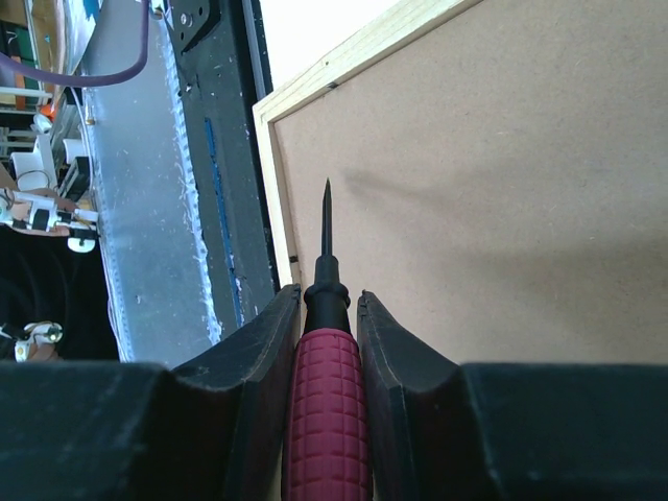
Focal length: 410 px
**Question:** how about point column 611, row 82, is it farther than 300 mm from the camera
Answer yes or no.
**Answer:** No.

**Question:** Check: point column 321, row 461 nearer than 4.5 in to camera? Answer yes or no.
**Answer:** Yes.

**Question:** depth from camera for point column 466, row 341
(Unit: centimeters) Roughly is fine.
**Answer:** Roughly 17 cm.

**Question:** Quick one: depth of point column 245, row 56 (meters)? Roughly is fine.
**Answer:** Roughly 0.29 m.

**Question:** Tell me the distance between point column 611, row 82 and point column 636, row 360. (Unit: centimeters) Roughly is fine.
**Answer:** Roughly 9 cm.

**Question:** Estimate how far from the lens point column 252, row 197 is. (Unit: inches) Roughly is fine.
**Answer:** Roughly 12 in.

